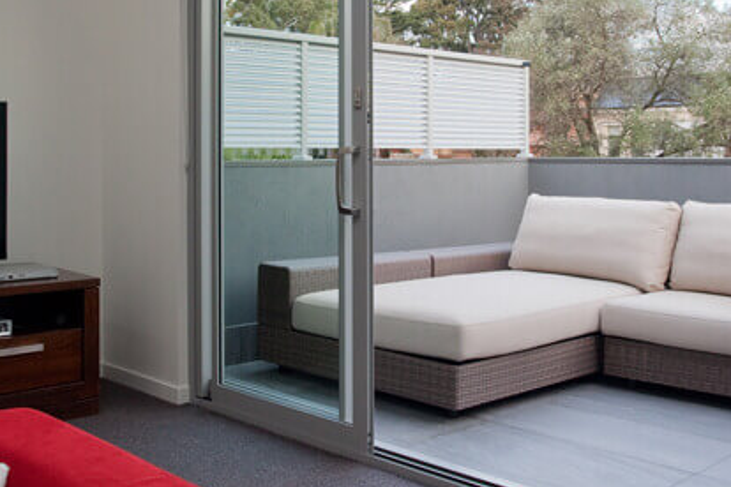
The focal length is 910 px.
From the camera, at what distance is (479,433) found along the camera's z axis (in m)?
3.58

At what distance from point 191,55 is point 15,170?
98cm

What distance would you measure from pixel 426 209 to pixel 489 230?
682mm

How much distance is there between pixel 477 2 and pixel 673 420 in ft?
19.4

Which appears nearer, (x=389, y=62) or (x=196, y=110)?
(x=196, y=110)

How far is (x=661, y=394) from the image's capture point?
416 cm

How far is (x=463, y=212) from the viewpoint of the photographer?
575 cm

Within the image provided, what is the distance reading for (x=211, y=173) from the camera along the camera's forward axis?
12.3 feet

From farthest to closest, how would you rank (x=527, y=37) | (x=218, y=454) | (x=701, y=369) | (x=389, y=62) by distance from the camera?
(x=527, y=37), (x=389, y=62), (x=701, y=369), (x=218, y=454)

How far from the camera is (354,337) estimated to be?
126 inches

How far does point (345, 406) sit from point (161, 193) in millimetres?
1307

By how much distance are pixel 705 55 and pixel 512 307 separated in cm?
397

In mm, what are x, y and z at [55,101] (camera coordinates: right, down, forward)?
(-1427, -657, 4131)

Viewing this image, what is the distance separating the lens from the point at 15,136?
158 inches

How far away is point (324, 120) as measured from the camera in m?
3.28

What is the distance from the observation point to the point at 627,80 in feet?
24.5

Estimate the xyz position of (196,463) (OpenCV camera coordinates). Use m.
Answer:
(-0.56, 0.72, 3.13)

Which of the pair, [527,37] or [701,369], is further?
[527,37]

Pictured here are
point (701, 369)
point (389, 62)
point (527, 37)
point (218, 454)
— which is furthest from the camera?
point (527, 37)

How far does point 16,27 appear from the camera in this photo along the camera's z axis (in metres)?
3.97

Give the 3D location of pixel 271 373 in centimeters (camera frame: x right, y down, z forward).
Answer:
(-37, 49, 359)

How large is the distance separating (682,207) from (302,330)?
8.28 ft

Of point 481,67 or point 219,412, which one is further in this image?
point 481,67
